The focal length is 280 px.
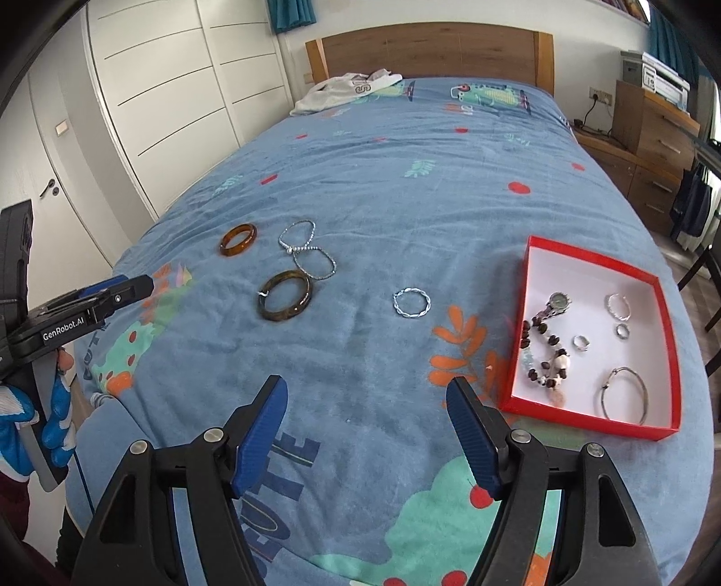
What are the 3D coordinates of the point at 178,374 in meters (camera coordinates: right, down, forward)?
(-0.246, 0.087, 0.295)

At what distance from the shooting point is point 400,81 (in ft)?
3.614

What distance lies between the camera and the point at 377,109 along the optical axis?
95.9cm

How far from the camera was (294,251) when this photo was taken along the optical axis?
387 mm

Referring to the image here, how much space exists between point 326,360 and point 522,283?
23.2cm

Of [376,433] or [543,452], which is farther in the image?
[376,433]

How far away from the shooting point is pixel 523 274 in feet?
0.930

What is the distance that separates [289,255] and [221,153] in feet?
4.533

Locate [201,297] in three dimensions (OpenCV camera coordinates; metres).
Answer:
(-0.253, -0.015, 0.371)

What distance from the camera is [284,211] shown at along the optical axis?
1.530ft

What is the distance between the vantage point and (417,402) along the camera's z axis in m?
0.229

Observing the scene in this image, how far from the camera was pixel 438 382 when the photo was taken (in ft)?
0.775

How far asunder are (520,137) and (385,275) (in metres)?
0.709

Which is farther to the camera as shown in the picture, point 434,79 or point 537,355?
point 434,79

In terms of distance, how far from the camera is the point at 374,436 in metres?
0.219

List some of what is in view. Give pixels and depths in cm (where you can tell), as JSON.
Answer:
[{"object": "thin bangle", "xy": [626, 392]}, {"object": "twisted silver ring", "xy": [412, 302]}, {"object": "beaded bracelet", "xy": [543, 349]}, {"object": "red tray", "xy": [585, 417], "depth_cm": 15.6}]

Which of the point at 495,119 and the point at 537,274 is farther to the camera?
the point at 495,119

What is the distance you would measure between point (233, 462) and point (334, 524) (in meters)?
0.175
